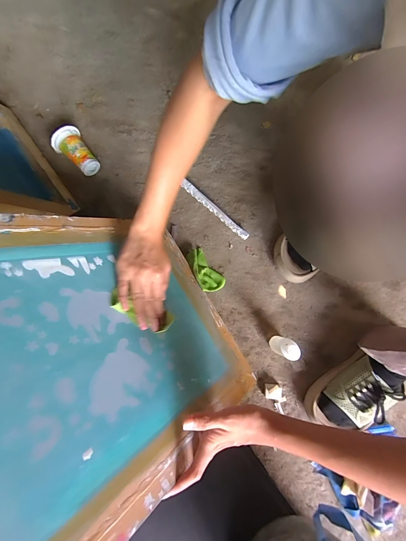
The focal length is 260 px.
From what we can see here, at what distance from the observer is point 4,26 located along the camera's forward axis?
2.427 ft

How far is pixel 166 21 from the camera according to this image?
2.418ft

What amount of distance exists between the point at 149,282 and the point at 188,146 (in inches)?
7.82

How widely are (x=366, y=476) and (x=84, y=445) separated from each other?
26.3 cm

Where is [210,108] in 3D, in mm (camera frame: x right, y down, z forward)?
(9, -191, 309)

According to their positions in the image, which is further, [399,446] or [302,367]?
[302,367]

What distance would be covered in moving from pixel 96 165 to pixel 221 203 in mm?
297

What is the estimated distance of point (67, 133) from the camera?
1.916 ft

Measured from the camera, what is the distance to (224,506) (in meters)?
0.445

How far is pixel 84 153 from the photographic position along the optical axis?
584 mm

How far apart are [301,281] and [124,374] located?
38.1 cm

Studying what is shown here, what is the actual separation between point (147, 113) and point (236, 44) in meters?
0.489

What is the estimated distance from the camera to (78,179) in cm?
61.4

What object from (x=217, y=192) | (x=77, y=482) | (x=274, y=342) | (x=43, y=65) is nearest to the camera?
(x=77, y=482)

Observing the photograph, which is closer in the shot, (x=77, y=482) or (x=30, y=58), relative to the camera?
(x=77, y=482)

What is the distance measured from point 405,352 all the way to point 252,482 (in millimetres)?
362

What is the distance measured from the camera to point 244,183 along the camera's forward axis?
0.611 meters

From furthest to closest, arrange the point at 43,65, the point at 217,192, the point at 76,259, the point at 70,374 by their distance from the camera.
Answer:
the point at 43,65 → the point at 217,192 → the point at 76,259 → the point at 70,374

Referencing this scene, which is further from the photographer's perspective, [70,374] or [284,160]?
[284,160]

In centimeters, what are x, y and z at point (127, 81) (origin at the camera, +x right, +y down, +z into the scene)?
(-19.7, -49.5, 68.6)

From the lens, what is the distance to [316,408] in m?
0.470

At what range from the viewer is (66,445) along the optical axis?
0.247 m

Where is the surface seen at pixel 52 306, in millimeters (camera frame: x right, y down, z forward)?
(-179, 43, 310)
